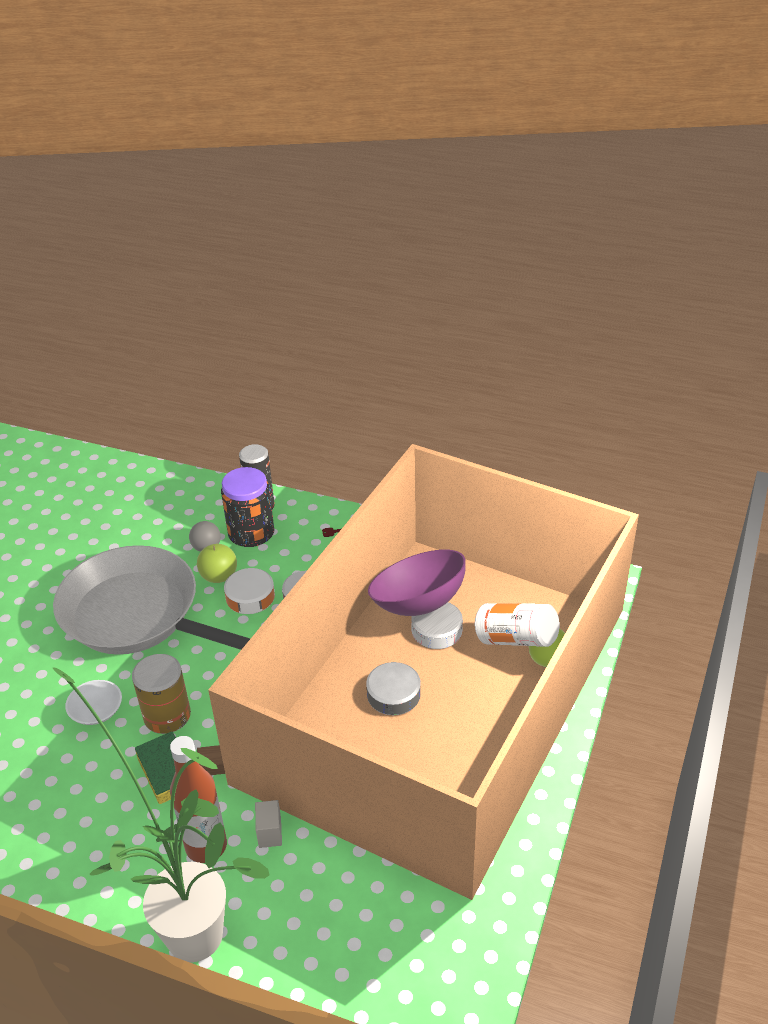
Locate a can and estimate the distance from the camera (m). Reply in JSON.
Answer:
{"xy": [161, 693], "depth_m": 1.669}

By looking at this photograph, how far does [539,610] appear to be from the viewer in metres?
1.722

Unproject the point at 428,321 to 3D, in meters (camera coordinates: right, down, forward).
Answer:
(0.148, -0.635, 3.736)

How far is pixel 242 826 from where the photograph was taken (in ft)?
5.281

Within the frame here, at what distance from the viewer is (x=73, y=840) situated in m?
1.600

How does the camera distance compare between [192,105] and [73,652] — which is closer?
[73,652]

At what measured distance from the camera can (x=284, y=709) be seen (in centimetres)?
174.1

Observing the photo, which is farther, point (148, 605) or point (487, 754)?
point (148, 605)

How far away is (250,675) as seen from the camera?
62.89 inches

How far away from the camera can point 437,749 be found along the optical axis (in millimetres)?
1696

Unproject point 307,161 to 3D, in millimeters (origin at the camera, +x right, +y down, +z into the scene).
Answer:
(-320, -1467, 4686)

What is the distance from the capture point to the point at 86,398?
3460 millimetres

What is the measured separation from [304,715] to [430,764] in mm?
216

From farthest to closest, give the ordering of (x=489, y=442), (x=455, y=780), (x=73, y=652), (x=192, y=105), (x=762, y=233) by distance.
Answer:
(x=192, y=105), (x=762, y=233), (x=489, y=442), (x=73, y=652), (x=455, y=780)

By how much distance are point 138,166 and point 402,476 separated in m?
3.308

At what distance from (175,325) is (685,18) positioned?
97.80 inches

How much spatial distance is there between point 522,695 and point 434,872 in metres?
0.354

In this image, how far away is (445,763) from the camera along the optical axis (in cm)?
167.7
